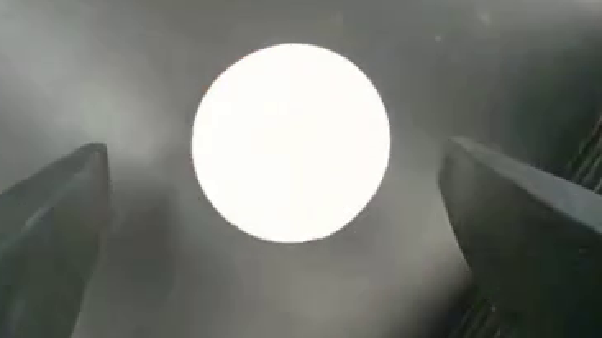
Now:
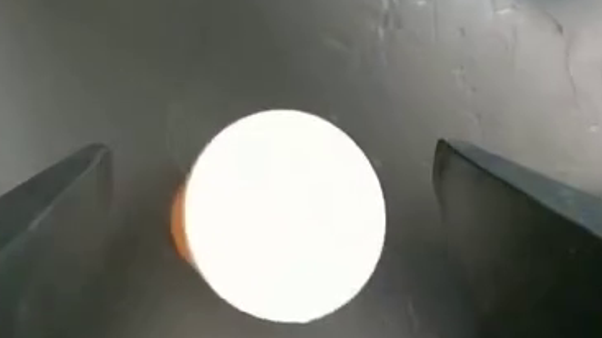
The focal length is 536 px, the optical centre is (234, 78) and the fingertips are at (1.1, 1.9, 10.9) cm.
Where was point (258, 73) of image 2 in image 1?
[244, 1]
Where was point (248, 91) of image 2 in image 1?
[237, 29]
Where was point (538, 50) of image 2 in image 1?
out of view
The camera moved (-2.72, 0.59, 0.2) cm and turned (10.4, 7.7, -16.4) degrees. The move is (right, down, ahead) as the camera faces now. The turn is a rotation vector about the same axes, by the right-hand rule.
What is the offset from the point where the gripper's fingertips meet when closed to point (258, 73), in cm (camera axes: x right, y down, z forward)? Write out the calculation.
Same point in image 1: (244, 1)
Lens distortion: small
Without the rotation = (244, 1) rotated by (-10.4, -7.7, 16.4) degrees = (180, 93)
Disparity in x = 180 − 258 = -78 px
Pixels from centre = 180 − 234 = -54 px
Depth = (focal length × move right − pixels from centre × move ahead) / disparity = (536 × (-2.72) − (-54) × 0.2) / (-78) = (-1457.92 − (-10.8)) / (-78) = -1447.12 / (-78) = 18.6 cm
Right of the camera = (x − centre x) × depth / focal length = (258 − 234) × 18.6 / 536 = 0.8 cm
Down from the camera = (y − centre y) × depth / focal length = (73 − 78) × 18.6 / 536 = -0.2 cm
Offset = (right, down, depth) − fingertips = (0.8, -0.2, 18.6) − (1.1, 1.9, 10.9) = (-0.3, -2.1, 7.7) cm
Between the fingers? no
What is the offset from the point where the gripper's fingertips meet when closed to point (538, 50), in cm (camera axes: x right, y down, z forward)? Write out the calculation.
Same point in image 1: out of view, so can't triangulate
Depth by eye ≈ 21.5 cm
Right of the camera = (x − centre x) × depth / focal length = (538 − 234) × 21.5 / 536 = 12.2 cm
Down from the camera = (y − centre y) × depth / focal length = (50 − 78) × 21.5 / 536 = -1.1 cm
Offset = (right, down, depth) − fingertips = (12.2, -1.1, 21.5) − (1.1, 1.9, 10.9) = (11.1, -3.0, 10.6) cm
Between the fingers? no
